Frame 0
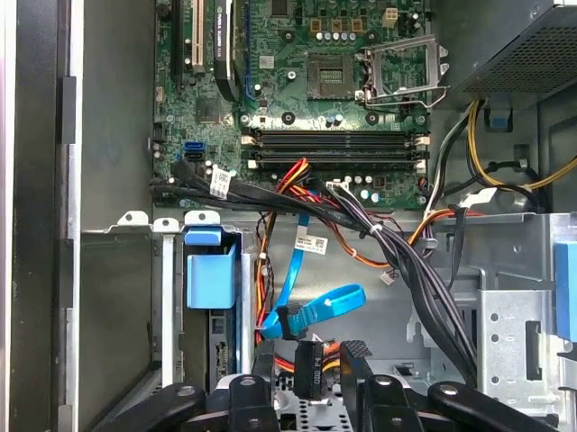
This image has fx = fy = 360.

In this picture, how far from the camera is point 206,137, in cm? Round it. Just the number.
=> 32
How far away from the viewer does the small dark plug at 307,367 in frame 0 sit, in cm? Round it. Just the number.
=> 16
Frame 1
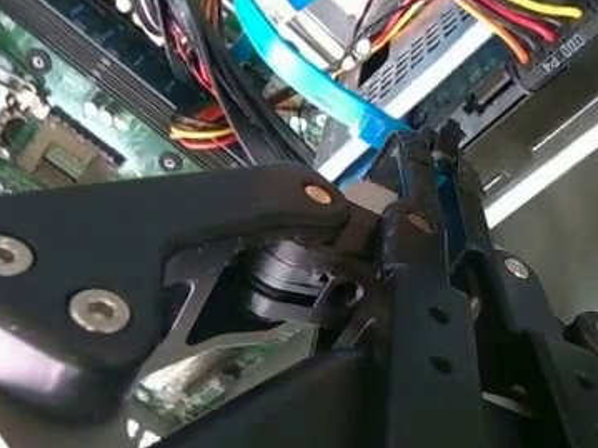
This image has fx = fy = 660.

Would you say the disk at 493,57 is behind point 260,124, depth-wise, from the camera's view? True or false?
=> false
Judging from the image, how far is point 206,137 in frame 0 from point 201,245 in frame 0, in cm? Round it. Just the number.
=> 17
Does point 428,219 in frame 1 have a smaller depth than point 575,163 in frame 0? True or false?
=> true
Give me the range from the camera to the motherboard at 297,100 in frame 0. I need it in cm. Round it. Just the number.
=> 32
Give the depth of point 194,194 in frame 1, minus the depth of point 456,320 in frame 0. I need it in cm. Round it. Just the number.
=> -12
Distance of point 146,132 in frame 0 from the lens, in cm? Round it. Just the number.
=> 30
